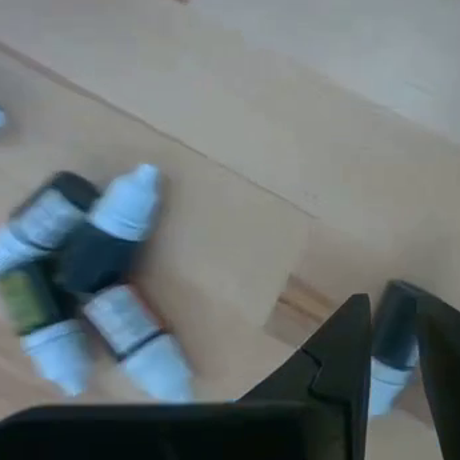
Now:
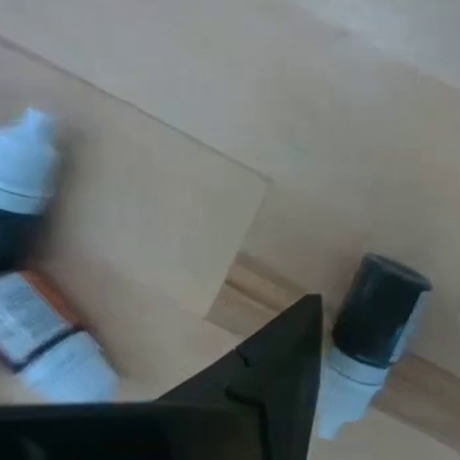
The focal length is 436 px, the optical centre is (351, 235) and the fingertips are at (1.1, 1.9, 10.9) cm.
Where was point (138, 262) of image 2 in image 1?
[211, 280]
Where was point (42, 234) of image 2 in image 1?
[139, 257]
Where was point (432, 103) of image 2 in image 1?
[449, 161]
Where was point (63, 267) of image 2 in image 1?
[154, 282]
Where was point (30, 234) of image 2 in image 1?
[134, 256]
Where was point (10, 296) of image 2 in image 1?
[118, 303]
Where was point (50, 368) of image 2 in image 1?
[143, 361]
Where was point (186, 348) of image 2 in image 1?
[245, 352]
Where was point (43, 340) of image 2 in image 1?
[139, 338]
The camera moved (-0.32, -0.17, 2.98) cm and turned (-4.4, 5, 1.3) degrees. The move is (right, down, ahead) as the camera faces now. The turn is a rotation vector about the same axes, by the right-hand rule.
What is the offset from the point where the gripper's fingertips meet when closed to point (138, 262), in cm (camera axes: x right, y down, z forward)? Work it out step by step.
Same point in image 1: (211, 280)
Lens distortion: small
With the camera's turn undone = (211, 280) rotated by (4.4, -5, -1.3) degrees = (169, 251)
Disparity in x = 169 - 138 = 31 px
Pixels from centre = 169 - 351 = -182 px
Depth = (focal length * move right - pixels from centre * move ahead) / disparity = (436 * (-0.32) - (-182) * 2.98) / 31 = (-139.52 - (-542.36)) / 31 = 402.84 / 31 = 13.0 cm
Right of the camera = (x - centre x) * depth / focal length = (138 - 351) * 13.0 / 436 = -6.4 cm
Down from the camera = (y - centre y) * depth / focal length = (262 - 235) * 13.0 / 436 = 0.8 cm
From the fingertips = (right, down, depth) - fingertips = (-6.4, 0.8, 13.0) - (1.1, 1.9, 10.9) = (-7.5, -1.1, 2.1) cm
If I closed now, would that point be between the fingertips? no
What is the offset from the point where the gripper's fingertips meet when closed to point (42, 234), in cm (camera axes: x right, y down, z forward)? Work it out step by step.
Same point in image 1: (139, 257)
Lens distortion: small
With the camera's turn undone = (139, 257) rotated by (4.4, -5, -1.3) degrees = (90, 229)
Disparity in x = 90 - 42 = 48 px
Pixels from centre = 90 - 351 = -261 px
Depth = (focal length * move right - pixels from centre * move ahead) / disparity = (436 * (-0.32) - (-261) * 2.98) / 48 = (-139.52 - (-777.78)) / 48 = 638.26 / 48 = 13.3 cm
Right of the camera: about -9.6 cm
Down from the camera: about 0.0 cm
From the fingertips = (right, down, depth) - fingertips = (-9.6, 0.0, 13.3) - (1.1, 1.9, 10.9) = (-10.7, -1.9, 2.4) cm
If I closed now, would that point be between the fingertips? no
